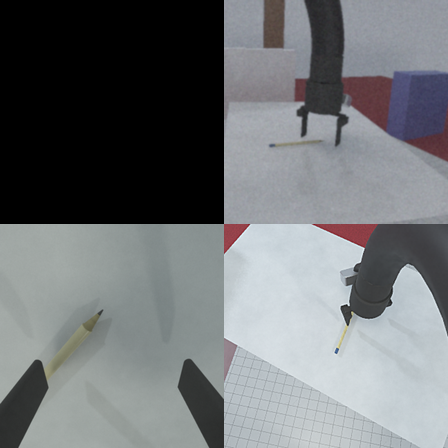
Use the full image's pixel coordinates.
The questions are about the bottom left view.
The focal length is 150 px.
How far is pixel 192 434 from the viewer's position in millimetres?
135

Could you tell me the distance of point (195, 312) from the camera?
85 mm

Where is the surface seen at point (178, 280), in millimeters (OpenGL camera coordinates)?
(34, 29, -78)

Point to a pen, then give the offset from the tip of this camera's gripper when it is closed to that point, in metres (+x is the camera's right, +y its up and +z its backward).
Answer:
(71, 345), offset (-0.025, 0.016, -0.002)

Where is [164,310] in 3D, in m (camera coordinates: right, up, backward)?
(0.030, 0.014, -0.085)

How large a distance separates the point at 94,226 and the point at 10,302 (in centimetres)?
6.1

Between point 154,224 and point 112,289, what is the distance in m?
0.034

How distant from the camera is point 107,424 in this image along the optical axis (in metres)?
0.131

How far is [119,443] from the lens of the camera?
0.471 ft

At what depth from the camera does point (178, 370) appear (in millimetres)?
103

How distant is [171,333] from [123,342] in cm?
3.0

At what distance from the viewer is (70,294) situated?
0.270ft

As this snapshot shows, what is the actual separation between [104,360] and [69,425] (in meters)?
0.078

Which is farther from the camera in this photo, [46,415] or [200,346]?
[46,415]

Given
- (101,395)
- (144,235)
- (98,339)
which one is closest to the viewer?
(144,235)

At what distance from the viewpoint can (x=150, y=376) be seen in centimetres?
10.6

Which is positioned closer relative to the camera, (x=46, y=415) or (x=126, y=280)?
(x=126, y=280)

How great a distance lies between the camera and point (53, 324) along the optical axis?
90mm
